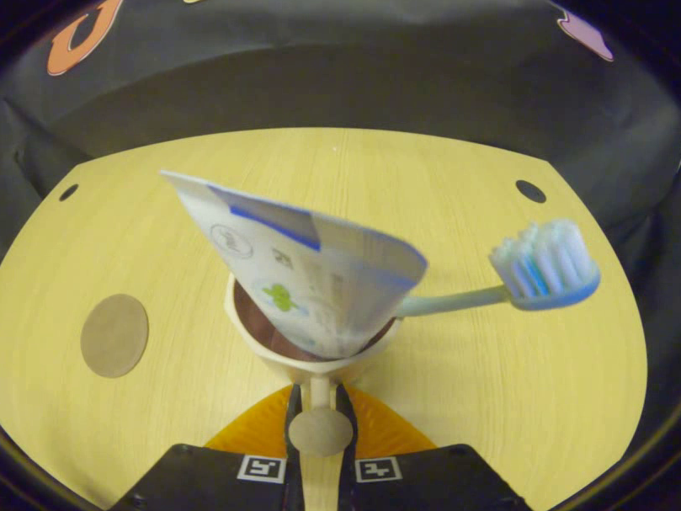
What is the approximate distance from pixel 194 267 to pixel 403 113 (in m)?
0.40

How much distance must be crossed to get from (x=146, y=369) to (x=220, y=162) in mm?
324

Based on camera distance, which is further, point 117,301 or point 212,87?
point 212,87

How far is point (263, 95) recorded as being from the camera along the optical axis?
35.1 cm

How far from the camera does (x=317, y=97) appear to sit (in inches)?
14.09

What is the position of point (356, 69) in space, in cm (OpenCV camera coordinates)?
(2.9, -31.2, 30.5)

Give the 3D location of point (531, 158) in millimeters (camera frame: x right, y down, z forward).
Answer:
(394, -231, 413)

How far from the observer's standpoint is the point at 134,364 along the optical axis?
0.533ft

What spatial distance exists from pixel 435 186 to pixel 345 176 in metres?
0.12

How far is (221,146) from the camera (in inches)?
14.98

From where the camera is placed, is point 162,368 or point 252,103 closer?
point 162,368

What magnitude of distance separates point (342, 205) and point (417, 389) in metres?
0.21

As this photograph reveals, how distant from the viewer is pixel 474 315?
8.13 inches

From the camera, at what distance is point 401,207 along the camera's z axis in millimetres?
288

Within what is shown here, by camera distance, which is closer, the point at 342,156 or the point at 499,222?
the point at 499,222

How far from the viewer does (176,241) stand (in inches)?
9.83

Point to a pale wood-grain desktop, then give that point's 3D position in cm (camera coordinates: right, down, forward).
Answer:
(508,380), at (14.2, 11.3, 16.8)

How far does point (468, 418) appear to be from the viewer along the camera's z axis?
150mm
